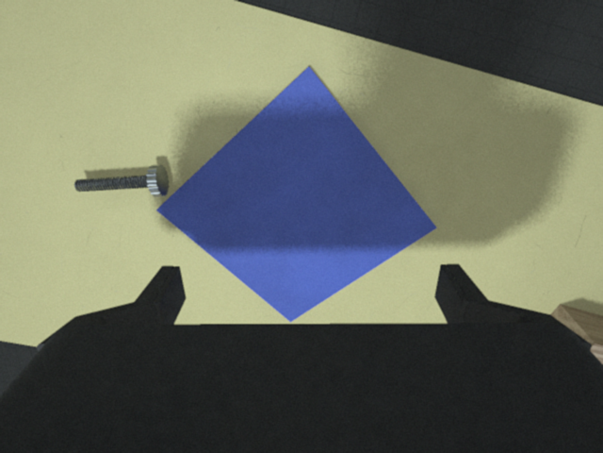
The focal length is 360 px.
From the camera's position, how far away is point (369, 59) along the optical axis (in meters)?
0.14

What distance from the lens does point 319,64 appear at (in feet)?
0.48

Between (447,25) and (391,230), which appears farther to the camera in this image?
(391,230)

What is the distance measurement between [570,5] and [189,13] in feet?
0.47

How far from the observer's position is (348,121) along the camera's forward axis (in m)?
0.16

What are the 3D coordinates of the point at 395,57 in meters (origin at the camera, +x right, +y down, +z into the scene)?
(0.037, -0.067, 0.145)

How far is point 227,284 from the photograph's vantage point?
0.667 ft

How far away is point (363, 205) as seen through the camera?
6.91 inches

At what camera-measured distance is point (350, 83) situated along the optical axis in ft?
0.49

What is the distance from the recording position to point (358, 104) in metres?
0.15

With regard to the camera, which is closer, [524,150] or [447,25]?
[447,25]

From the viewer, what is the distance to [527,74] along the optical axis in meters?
0.15

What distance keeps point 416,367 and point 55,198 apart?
18.0 centimetres

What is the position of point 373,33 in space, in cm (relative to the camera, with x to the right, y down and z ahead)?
(2.8, -7.5, 14.2)

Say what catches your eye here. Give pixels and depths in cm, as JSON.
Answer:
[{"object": "tile", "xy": [298, 202], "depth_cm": 17.5}, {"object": "bolt", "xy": [152, 181], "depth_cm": 15.8}]

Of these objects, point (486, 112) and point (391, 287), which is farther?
point (391, 287)

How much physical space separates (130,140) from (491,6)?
157 mm
